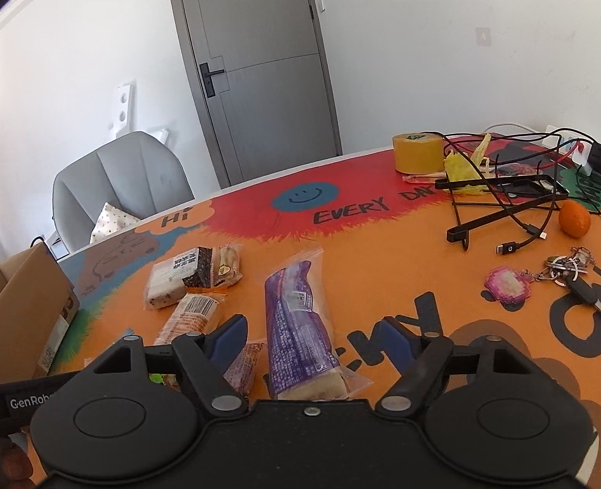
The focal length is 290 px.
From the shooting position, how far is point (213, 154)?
1.751m

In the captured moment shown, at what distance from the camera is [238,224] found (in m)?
0.373

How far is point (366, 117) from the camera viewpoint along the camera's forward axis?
1388 mm

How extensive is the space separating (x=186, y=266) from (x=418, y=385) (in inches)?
9.38

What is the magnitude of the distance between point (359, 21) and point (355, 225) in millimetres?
1253

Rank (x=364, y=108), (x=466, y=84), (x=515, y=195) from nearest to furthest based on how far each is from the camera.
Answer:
(x=515, y=195) → (x=466, y=84) → (x=364, y=108)

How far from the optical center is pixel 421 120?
0.929 meters

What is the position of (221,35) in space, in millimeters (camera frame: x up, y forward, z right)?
(1277, 1377, -495)

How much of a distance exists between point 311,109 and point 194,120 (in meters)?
0.766

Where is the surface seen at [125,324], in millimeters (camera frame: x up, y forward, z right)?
(-81, 250, -181)

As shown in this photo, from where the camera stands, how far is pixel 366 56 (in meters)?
1.116

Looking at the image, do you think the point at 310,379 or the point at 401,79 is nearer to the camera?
the point at 310,379

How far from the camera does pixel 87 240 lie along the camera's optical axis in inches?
27.47

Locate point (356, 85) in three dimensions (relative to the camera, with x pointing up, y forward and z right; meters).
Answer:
(0.847, 1.352, 0.288)

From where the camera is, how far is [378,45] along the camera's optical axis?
3.214 ft

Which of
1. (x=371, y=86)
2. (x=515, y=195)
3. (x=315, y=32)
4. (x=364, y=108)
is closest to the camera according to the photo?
(x=515, y=195)

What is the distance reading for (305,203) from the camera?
0.382 m

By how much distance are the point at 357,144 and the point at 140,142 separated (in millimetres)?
1225

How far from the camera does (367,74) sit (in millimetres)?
1184

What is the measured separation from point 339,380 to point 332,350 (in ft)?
0.063

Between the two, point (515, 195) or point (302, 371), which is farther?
point (515, 195)

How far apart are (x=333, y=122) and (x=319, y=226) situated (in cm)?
172.9

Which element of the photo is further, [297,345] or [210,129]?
[210,129]
